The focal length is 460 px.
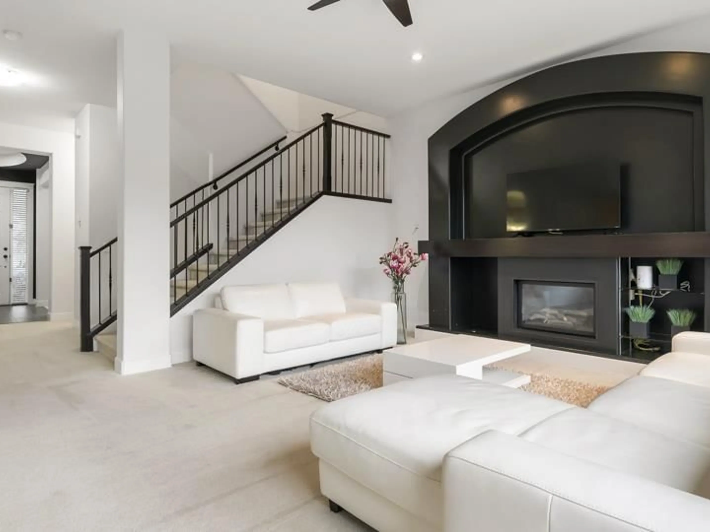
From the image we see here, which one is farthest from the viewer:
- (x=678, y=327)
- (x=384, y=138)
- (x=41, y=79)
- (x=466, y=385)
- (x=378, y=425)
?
(x=384, y=138)

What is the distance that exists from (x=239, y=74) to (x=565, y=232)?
3.55 metres

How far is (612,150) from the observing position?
4.20 metres

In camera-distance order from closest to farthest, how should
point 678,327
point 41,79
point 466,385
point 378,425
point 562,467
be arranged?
point 562,467 → point 378,425 → point 466,385 → point 678,327 → point 41,79

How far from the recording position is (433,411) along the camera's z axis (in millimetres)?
1588

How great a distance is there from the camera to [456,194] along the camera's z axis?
5346mm

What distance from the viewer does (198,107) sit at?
6136mm

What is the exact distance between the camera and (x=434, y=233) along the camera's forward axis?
5401 mm

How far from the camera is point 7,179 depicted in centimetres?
878

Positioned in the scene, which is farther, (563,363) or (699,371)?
(563,363)

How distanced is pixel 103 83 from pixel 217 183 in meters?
1.85

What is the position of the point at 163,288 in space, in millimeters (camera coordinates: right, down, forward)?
(-1634, 188, 3946)

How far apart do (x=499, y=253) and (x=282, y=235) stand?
2.32 metres

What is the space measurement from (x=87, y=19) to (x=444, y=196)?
370 centimetres

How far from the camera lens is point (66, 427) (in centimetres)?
260

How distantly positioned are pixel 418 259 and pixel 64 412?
3687 mm

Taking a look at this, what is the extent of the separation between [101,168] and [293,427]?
485cm

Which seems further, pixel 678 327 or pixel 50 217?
pixel 50 217

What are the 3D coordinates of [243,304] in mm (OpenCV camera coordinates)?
(-1010, 353, 4205)

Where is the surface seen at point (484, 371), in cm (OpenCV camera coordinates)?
(99, 80, 351)

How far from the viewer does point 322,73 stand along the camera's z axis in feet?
15.4

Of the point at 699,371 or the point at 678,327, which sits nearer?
the point at 699,371

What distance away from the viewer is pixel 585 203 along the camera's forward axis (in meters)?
4.20
